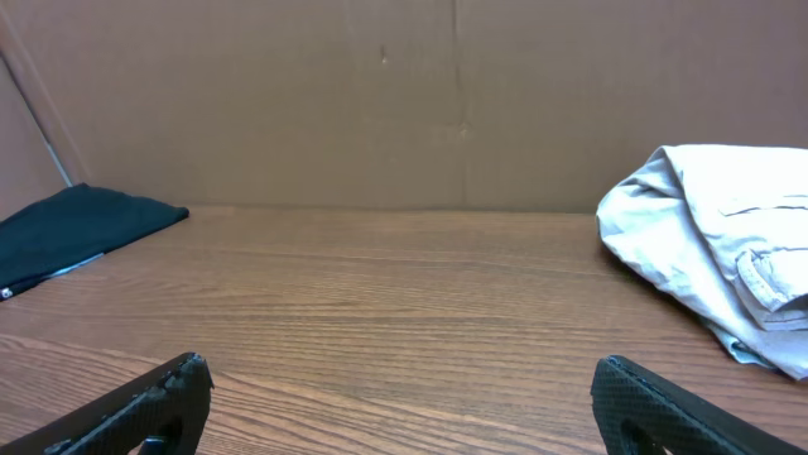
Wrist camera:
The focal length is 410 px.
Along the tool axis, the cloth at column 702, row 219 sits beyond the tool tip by 263 millimetres.
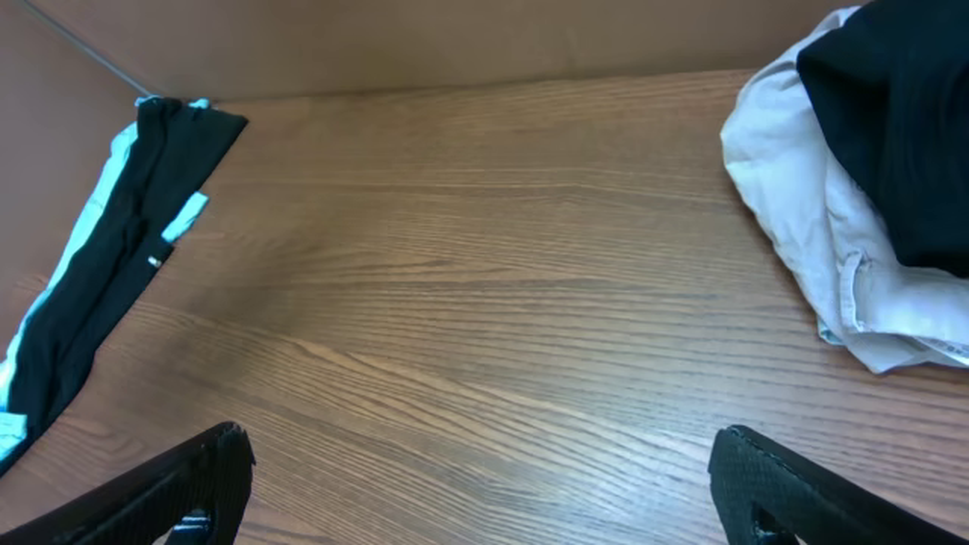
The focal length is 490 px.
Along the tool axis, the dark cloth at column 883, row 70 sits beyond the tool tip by 239 millimetres.
